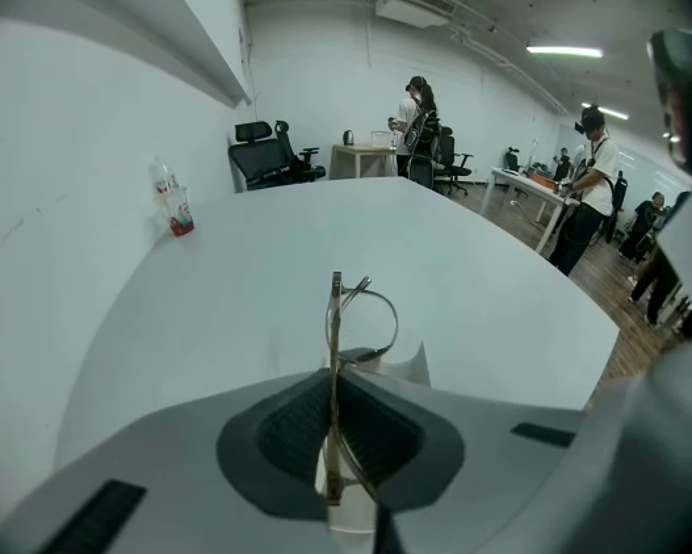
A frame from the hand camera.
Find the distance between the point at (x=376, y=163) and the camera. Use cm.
333 cm

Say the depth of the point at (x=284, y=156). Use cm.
175 cm

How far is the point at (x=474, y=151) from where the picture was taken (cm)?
371 cm

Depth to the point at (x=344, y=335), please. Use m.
0.25 m

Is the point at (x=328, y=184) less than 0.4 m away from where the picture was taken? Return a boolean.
false

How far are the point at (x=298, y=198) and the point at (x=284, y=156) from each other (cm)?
150 cm

